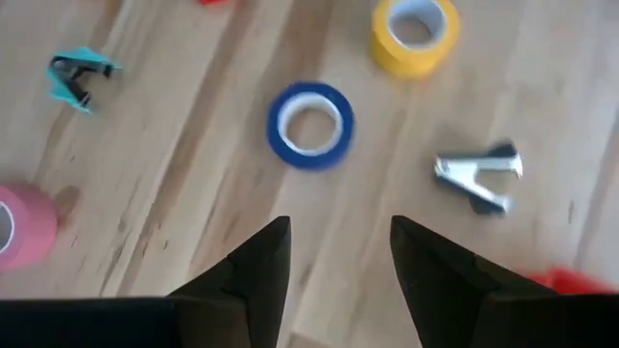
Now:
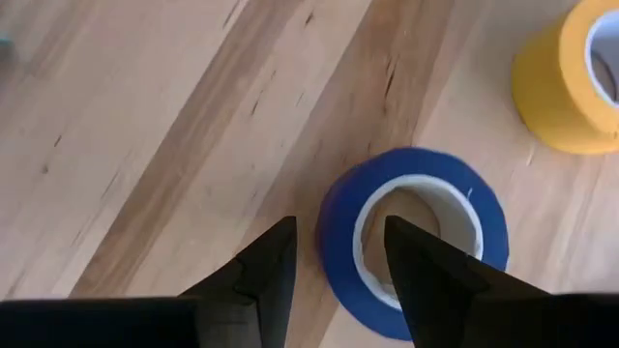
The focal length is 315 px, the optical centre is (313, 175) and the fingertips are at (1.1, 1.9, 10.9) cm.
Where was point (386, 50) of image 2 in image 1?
[297, 42]
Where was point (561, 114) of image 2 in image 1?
[386, 55]
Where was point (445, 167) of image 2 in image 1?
[320, 89]
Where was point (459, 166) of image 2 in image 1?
[327, 88]
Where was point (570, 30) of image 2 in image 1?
[378, 11]
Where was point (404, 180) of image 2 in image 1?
[301, 97]
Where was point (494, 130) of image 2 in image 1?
[362, 71]
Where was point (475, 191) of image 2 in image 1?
[337, 100]
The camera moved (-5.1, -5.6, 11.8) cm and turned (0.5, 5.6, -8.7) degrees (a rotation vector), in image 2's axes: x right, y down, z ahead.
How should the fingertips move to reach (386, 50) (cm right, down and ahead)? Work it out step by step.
Same point in image 1: (297, 42)
Lens distortion: small
Corrected for the turn = (297, 42) rotated by (-0.5, -5.6, 8.7) degrees = (286, 41)
Disparity in x = 286 - 386 = -100 px
Pixels from centre = 286 - 313 = -27 px
Depth = (focal length · move right - pixels from centre · move ahead) / disparity = (315 · (-5.1) - (-27) · 11.8) / (-100) = (-1606.5 - (-318.6)) / (-100) = -1287.9 / (-100) = 12.9 cm
Right of the camera = (x - centre x) · depth / focal length = (386 - 313) · 12.9 / 315 = 3.0 cm
Down from the camera = (y - centre y) · depth / focal length = (50 - 175) · 12.9 / 315 = -5.1 cm
From the fingertips = (right, down, depth) - fingertips = (3.0, -5.1, 12.9) - (1.1, 1.9, 10.9) = (1.9, -7.0, 2.0) cm
Would closing now pinch that exact spot? no
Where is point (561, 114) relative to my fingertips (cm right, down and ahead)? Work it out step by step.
Same point in image 1: (386, 55)
Lens distortion: small
Corrected for the turn = (386, 55) rotated by (-0.5, -5.6, 8.7) degrees = (371, 70)
Disparity in x = 371 - 561 = -190 px
Pixels from centre = 371 - 313 = 58 px
Depth = (focal length · move right - pixels from centre · move ahead) / disparity = (315 · (-5.1) - 58 · 11.8) / (-190) = (-1606.5 - 684.4) / (-190) = -2290.9 / (-190) = 12.1 cm
Right of the camera ≈ 9.7 cm
Down from the camera ≈ -2.4 cm
From the fingertips = (right, down, depth) - fingertips = (9.7, -2.4, 12.1) - (1.1, 1.9, 10.9) = (8.6, -4.3, 1.2) cm
Would closing now pinch that exact spot? no
